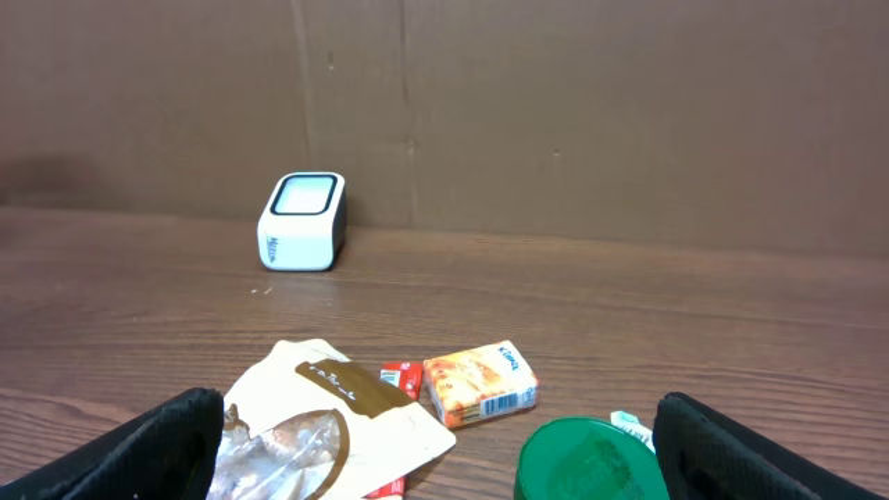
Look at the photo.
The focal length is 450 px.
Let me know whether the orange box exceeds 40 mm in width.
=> yes
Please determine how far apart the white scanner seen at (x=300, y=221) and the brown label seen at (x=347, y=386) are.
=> 262 mm
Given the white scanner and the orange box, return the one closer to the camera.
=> the orange box
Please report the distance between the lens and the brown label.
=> 319 mm
